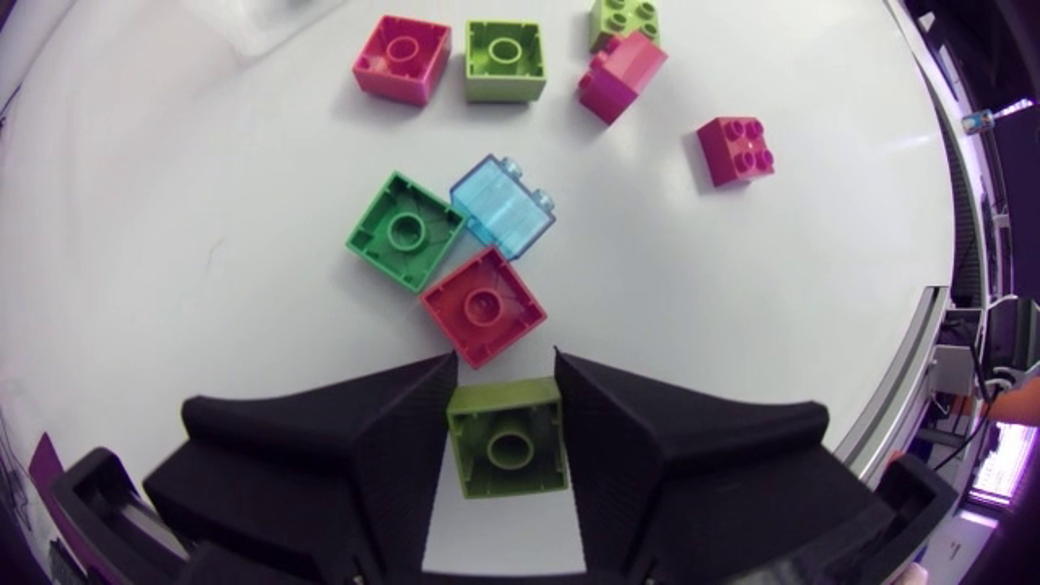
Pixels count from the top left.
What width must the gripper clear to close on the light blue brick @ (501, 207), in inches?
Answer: Around 1.2 in
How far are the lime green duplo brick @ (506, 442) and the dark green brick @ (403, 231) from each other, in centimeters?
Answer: Around 8.1 cm
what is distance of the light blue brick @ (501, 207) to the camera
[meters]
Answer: Around 0.120 m
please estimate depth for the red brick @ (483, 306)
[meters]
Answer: Around 0.126 m
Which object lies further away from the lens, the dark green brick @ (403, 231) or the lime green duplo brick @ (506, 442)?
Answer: The dark green brick
